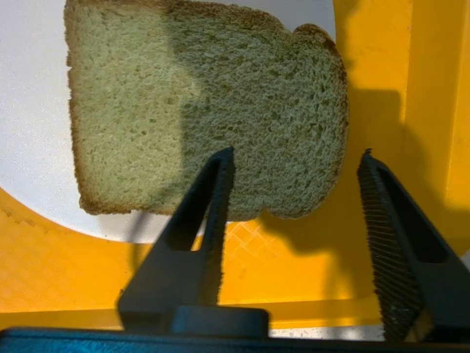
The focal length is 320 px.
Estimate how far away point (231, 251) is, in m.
0.203
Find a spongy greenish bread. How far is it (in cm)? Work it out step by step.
Location: (206, 113)
Edge pixels: (69, 110), (347, 110)
Size in pixels = 347 - 69 = 278 px
Actual size ≈ 13.3 cm
Depth = focal length × actual size / size in pixels = 320 × 13.3 / 278 = 15.3 cm
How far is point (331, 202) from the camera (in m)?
0.197
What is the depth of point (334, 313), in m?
0.207
